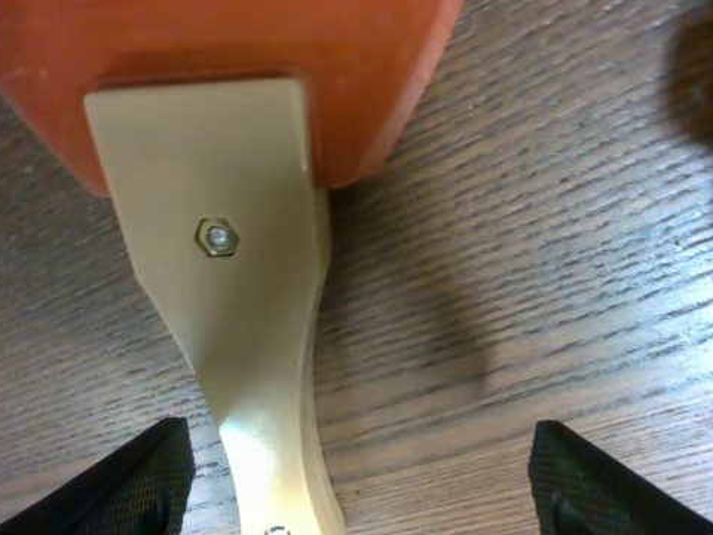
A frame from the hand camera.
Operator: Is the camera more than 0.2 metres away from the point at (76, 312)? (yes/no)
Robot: No
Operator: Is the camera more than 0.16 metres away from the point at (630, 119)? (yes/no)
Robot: No
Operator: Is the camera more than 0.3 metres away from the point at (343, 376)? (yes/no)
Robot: No
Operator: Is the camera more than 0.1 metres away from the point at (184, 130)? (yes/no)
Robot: No
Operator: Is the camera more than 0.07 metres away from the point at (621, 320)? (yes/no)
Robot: Yes
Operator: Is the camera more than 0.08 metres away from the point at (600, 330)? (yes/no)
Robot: Yes
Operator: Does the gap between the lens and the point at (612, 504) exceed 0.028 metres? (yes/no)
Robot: Yes
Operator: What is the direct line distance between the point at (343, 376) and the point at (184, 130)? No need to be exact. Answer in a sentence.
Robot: The real-world distance between the point at (343, 376) and the point at (184, 130) is approximately 0.07 metres.
